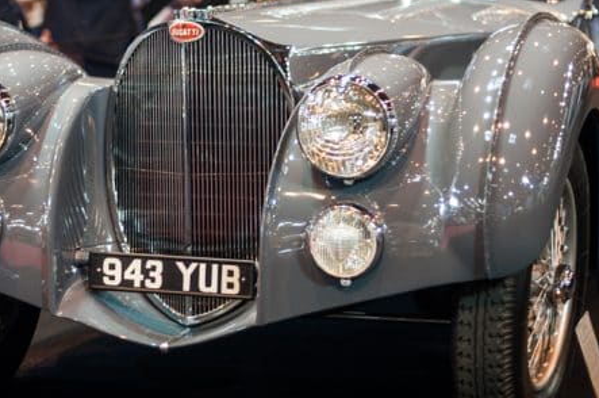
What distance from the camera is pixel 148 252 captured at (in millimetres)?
4637

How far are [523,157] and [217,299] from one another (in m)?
0.94

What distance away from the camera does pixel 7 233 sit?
443 cm

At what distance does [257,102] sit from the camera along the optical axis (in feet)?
15.0

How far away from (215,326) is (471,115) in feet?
2.94

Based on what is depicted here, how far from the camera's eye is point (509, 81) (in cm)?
431

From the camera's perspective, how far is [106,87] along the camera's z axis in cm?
475

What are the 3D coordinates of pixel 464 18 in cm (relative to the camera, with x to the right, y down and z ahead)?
(54, -59, 531)

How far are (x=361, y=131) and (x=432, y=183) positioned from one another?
22 centimetres

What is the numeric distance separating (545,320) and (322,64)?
96 cm

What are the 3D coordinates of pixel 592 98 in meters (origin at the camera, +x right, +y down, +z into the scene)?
(0.84, -0.29, 4.69)

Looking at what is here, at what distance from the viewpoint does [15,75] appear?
15.3ft

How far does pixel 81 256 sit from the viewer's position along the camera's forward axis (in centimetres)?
452

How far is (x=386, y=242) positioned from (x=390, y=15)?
1286 mm

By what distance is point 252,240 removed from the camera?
4600 millimetres

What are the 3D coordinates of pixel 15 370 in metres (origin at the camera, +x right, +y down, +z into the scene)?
(-0.89, 0.54, 5.03)

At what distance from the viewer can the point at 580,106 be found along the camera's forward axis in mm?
4483

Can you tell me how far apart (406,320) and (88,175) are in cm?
101
